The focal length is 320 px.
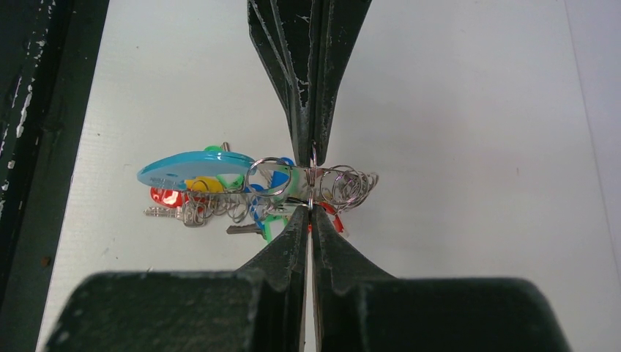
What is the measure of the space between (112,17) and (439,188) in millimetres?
405

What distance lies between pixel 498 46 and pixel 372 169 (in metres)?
0.324

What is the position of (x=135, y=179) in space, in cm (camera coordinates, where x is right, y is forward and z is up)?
(-16.0, 28.2, -0.3)

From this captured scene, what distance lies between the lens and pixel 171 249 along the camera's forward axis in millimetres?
279

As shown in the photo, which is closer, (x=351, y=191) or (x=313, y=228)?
(x=313, y=228)

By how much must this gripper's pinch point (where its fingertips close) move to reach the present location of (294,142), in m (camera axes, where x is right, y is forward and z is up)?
(-0.007, 0.002, 0.033)

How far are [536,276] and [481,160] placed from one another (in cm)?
17.0

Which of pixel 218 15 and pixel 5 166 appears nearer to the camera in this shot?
pixel 5 166

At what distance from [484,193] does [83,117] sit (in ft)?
1.529

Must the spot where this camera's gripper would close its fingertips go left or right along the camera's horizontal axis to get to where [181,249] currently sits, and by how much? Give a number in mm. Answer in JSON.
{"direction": "left", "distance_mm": 117}

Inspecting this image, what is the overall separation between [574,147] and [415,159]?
315 millimetres

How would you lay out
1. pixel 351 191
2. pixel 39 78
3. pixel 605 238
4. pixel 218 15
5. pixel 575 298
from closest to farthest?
1. pixel 351 191
2. pixel 39 78
3. pixel 218 15
4. pixel 575 298
5. pixel 605 238

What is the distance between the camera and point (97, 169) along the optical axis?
274 mm

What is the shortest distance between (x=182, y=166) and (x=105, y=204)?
15.6 centimetres

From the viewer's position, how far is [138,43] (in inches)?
12.19

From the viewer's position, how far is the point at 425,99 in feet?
1.378

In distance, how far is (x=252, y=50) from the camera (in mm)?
349

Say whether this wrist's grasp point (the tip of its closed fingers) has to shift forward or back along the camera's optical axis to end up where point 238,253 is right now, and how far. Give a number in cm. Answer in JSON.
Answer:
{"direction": "forward", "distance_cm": 14.8}

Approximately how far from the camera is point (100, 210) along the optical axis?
26.8cm

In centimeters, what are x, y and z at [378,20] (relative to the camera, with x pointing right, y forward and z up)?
(8.8, 42.3, 21.0)

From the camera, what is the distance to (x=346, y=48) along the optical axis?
0.409 ft

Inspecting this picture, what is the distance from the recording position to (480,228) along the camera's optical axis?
1.319 feet

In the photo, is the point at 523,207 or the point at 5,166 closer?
the point at 5,166

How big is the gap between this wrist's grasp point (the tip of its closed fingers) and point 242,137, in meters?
0.197

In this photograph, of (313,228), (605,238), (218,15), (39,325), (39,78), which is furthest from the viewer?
(605,238)

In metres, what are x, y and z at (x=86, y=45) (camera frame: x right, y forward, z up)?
(-0.222, 0.304, 0.127)

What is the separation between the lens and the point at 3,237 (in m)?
0.245
